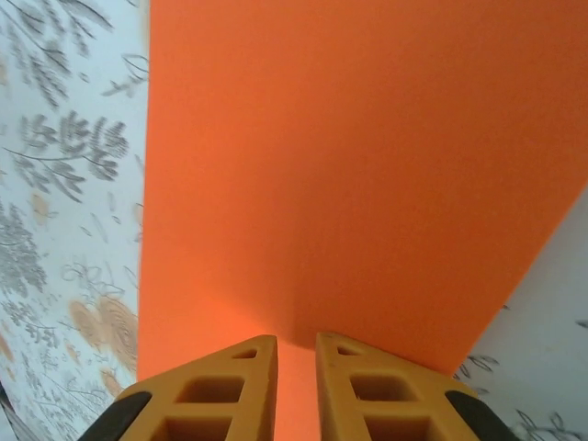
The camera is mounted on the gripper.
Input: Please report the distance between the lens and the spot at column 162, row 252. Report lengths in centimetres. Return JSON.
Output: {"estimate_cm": 11.9}
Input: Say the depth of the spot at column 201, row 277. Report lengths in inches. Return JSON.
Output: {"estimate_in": 4.3}
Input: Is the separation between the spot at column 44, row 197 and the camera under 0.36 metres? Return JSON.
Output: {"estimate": true}
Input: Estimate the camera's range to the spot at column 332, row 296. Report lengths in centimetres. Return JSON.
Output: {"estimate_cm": 8.4}
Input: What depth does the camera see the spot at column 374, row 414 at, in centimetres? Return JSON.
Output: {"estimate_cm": 5.9}
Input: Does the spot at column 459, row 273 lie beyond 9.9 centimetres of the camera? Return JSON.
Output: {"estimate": false}
